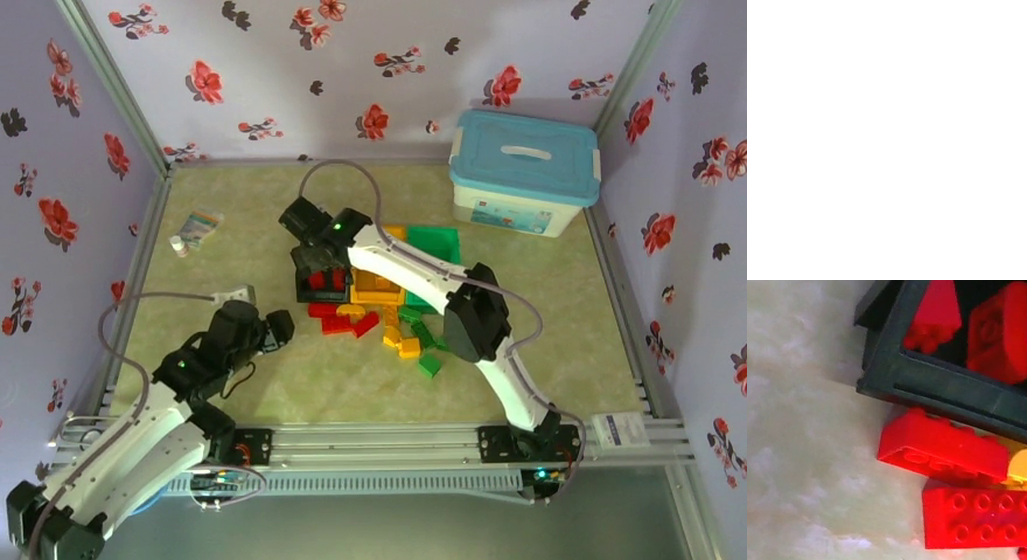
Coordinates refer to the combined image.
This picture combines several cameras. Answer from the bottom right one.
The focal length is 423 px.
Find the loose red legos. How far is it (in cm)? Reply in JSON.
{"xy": [978, 515], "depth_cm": 22.4}
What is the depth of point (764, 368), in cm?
22.2
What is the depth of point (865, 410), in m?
0.239
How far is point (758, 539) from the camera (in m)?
0.198
